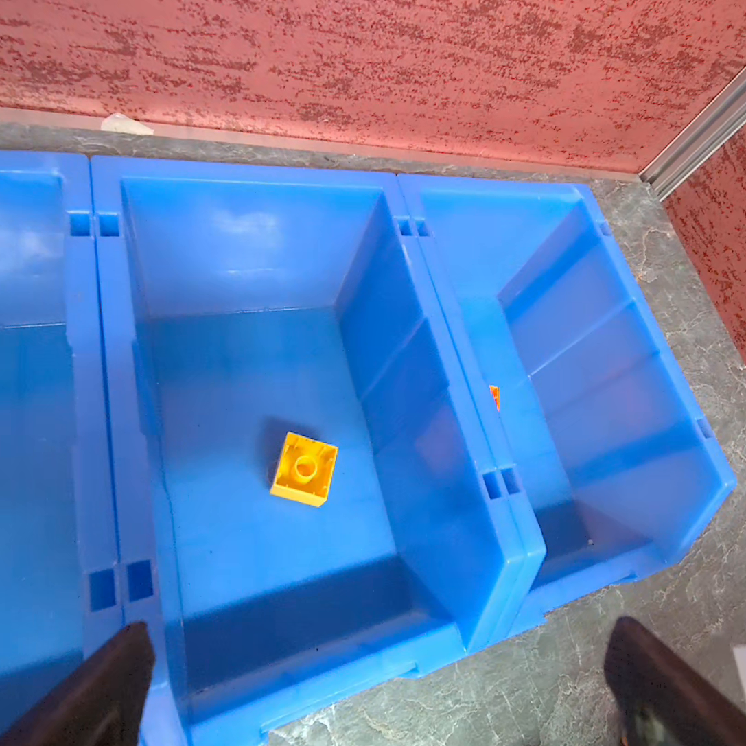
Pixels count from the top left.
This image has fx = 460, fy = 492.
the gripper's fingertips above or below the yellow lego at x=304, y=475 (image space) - below
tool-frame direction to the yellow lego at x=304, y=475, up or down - down
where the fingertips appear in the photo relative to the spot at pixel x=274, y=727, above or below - above
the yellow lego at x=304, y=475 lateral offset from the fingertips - left by 1.6 inches
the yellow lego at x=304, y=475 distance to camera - 10.6 inches
